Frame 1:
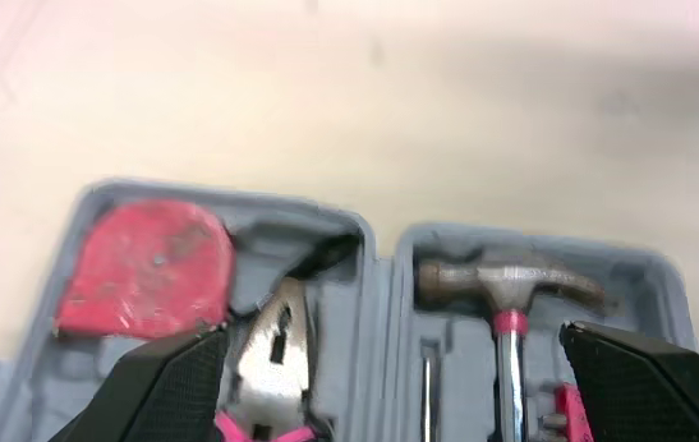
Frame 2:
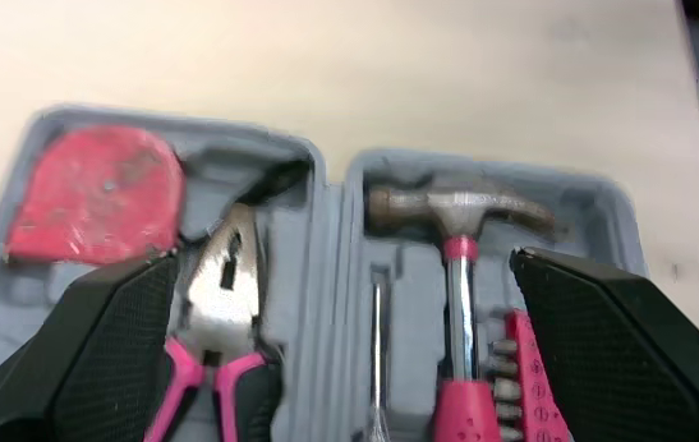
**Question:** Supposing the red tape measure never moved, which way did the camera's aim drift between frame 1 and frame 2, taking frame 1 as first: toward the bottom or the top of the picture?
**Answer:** the bottom

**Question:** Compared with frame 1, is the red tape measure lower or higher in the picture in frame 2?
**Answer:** higher

